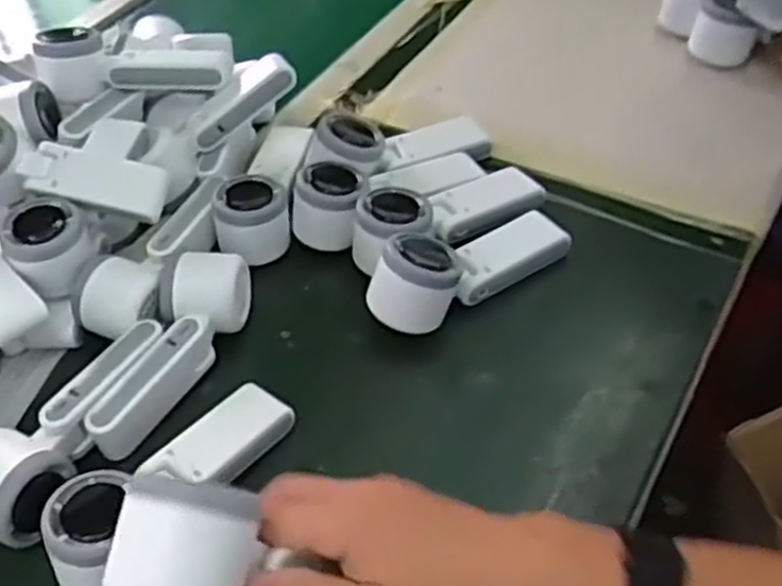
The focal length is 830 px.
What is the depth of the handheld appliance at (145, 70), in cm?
70.6
